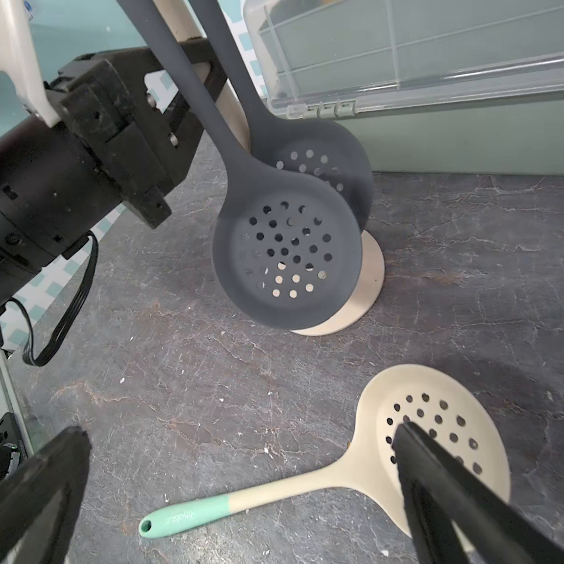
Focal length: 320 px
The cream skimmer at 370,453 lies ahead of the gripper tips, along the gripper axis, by 100 mm.
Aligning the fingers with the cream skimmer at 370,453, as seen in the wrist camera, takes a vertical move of 140 mm down.
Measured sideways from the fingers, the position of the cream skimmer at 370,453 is 101 mm right.
